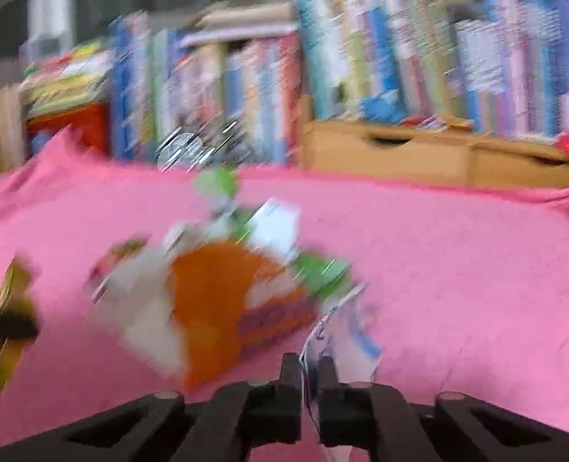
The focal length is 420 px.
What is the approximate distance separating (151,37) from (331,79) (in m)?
0.323

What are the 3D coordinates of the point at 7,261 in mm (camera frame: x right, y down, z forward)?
(-314, 29, 402)

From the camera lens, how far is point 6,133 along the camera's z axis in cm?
69.3

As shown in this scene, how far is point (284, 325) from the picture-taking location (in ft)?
0.903

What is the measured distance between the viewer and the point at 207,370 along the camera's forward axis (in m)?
0.239

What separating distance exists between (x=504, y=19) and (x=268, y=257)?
1.671ft

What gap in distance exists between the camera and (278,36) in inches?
24.12

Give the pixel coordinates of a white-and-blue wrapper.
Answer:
(344,342)

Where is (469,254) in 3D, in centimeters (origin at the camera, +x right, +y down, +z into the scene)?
(18.0, 2.1, 38.3)

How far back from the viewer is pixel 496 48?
1.656ft

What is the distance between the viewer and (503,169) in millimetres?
549

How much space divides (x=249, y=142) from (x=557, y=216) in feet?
1.602

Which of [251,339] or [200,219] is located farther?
[200,219]

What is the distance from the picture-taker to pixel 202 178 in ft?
1.408

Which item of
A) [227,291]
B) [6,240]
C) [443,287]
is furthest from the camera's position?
[6,240]

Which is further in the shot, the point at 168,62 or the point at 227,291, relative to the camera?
the point at 168,62

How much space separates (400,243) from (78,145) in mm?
611

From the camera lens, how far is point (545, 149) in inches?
20.30
